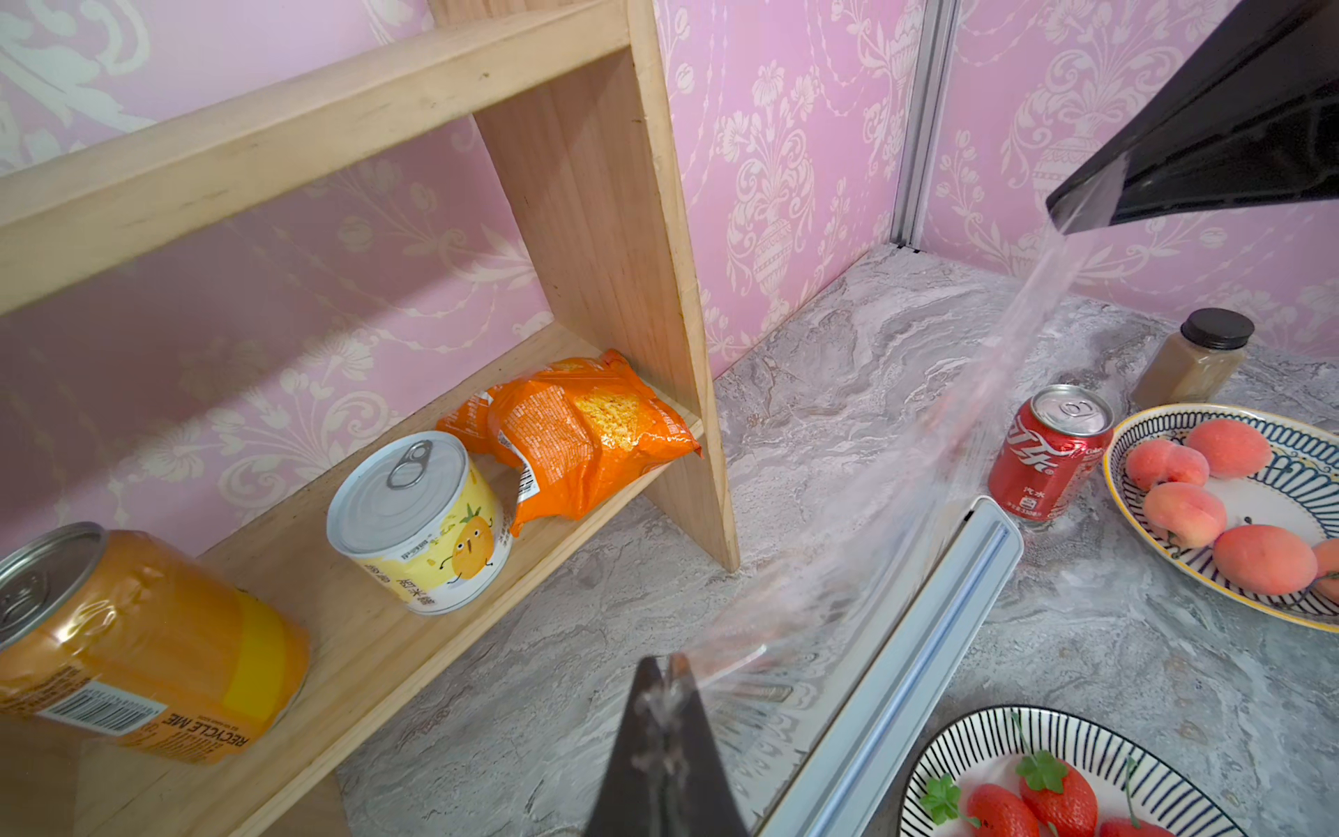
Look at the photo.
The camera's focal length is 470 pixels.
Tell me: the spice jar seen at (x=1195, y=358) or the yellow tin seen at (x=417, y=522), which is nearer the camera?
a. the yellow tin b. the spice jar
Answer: a
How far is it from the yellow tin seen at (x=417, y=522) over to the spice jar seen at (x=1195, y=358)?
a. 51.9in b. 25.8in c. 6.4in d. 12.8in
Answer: b
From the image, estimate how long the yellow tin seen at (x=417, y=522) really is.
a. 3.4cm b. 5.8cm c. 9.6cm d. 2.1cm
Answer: c
